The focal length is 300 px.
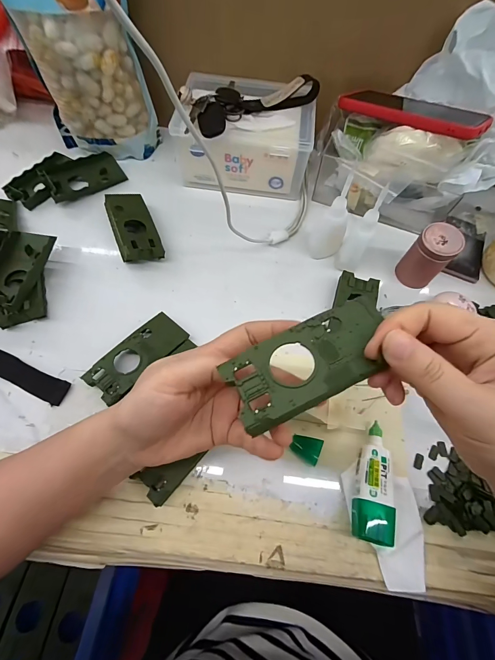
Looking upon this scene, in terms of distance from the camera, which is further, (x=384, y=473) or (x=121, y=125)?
(x=121, y=125)

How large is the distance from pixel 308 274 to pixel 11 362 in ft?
1.148

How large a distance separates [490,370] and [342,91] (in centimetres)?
44.5

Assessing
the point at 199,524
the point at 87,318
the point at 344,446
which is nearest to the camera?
the point at 199,524

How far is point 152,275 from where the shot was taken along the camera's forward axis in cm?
37.9

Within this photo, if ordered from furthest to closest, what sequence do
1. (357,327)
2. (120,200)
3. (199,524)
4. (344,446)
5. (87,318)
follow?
(120,200) → (87,318) → (344,446) → (199,524) → (357,327)

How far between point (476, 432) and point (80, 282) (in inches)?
15.73

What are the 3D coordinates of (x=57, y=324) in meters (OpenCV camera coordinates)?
(-0.216, -0.007, 0.347)

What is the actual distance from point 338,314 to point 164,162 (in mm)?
424

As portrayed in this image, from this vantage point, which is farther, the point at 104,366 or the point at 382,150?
the point at 382,150

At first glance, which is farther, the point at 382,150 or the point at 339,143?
the point at 339,143

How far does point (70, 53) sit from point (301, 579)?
0.595m

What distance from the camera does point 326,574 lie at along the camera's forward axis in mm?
254

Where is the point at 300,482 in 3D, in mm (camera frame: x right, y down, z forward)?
(49, 142, 284)

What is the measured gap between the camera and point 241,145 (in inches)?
15.01

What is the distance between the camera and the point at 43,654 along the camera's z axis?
1.058 feet

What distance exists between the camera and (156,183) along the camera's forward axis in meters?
0.465

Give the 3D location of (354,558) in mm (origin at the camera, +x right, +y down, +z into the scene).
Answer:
(91, 194, 259)

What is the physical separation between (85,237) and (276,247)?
251 millimetres

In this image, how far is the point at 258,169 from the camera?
0.411 metres

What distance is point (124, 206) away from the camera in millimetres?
382

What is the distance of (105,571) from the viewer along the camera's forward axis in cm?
31.6

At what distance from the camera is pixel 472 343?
0.161 meters
